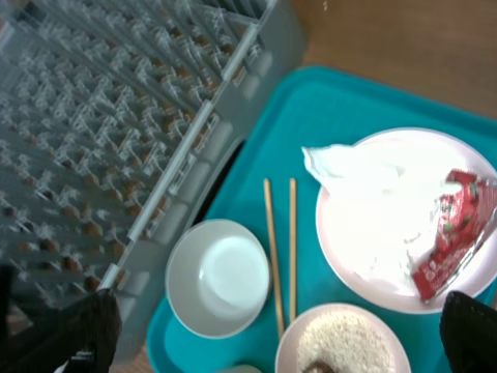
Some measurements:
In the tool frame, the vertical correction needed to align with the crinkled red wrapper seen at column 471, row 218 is 9 centimetres down.
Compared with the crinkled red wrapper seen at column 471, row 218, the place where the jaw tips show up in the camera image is lower.
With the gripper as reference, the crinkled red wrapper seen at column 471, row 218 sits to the right.
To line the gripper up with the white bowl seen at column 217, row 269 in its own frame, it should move 7 centimetres left and 19 centimetres down.
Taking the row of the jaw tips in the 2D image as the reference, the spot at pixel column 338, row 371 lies below it.
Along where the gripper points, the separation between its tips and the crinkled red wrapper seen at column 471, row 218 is 20 centimetres.
